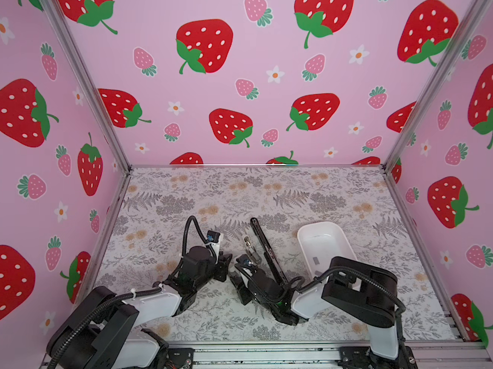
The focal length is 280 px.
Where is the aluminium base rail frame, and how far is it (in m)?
(307, 368), 0.747 m
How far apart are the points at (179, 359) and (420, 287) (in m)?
0.78
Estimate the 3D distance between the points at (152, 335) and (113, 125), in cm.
81.1
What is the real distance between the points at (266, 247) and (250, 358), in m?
0.34
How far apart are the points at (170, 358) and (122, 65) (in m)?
0.92
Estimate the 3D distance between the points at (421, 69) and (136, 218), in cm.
114.7
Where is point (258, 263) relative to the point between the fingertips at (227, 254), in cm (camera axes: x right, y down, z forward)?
10.5, 3.9, 4.2
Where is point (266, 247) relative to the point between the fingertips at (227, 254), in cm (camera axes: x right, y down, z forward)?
13.5, -1.2, 5.8
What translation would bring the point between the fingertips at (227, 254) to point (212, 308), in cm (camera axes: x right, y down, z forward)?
-4.1, 15.5, -5.0
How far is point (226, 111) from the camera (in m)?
1.07
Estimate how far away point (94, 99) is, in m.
0.98
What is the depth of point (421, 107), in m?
1.02
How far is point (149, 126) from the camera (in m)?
1.11
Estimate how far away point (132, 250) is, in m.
0.98
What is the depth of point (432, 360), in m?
0.78
